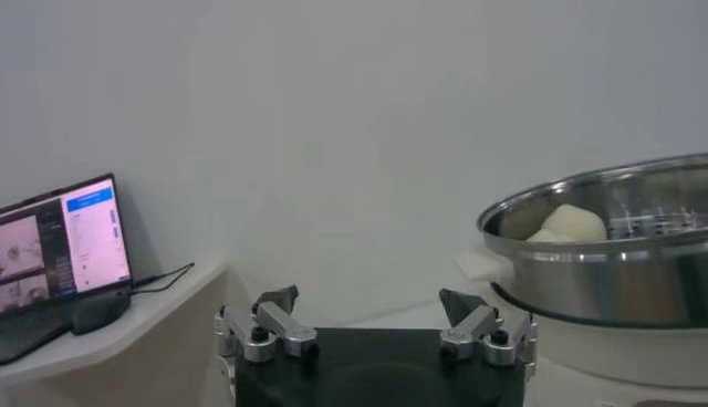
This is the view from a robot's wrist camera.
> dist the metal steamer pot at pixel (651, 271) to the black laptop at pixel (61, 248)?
Approximately 100.1 centimetres.
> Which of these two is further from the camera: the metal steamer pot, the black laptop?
The black laptop is further.
